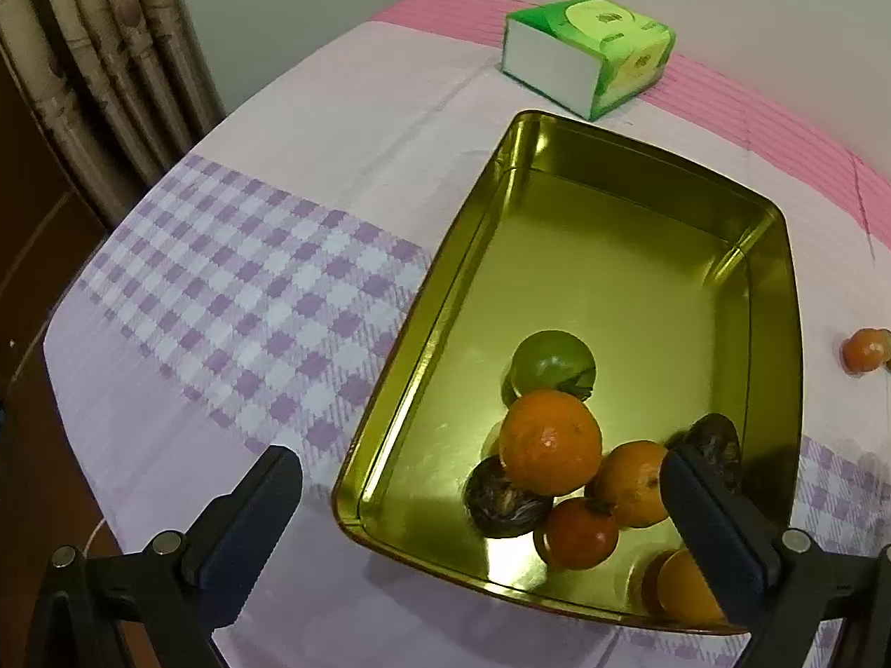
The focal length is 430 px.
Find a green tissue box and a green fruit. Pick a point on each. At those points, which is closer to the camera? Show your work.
Green tissue box: at (589, 52), depth ≈ 26.2 cm
Green fruit: at (551, 364), depth ≈ 17.7 cm
Comparison: 17.7 < 26.2
Answer: green fruit
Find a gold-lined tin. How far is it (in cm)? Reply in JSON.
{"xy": [624, 242], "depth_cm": 24.9}
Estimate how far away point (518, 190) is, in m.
0.261
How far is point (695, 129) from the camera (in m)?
0.324
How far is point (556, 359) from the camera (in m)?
0.178
